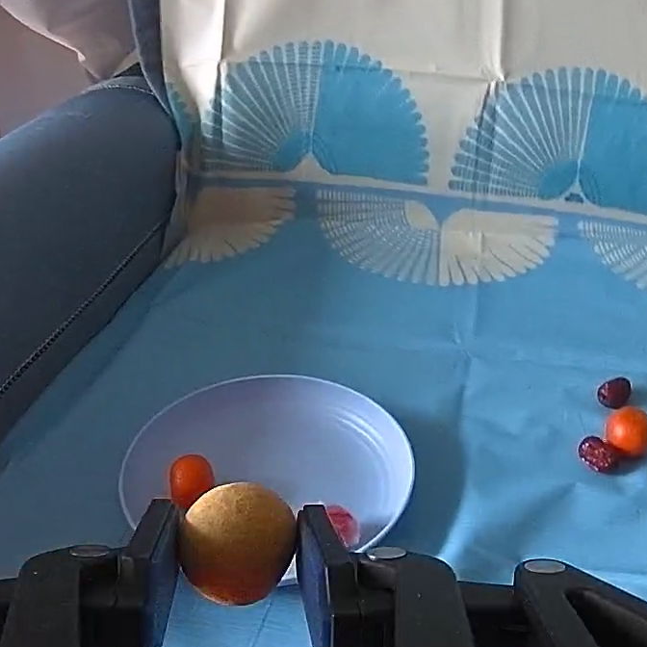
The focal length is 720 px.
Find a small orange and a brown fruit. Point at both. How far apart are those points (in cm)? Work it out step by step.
Small orange: at (628, 429), depth ≈ 43.9 cm
Brown fruit: at (237, 530), depth ≈ 12.6 cm
Offset in the image plane ≈ 26.5 cm
Depth offset = 43.9 − 12.6 = 31.3 cm
Straight-line distance = √(offset in the image plane² + depth offset²) = √(26.5² + 31.3²) = 41.0 cm
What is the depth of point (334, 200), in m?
0.774
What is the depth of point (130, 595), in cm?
9.5
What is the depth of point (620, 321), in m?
0.572
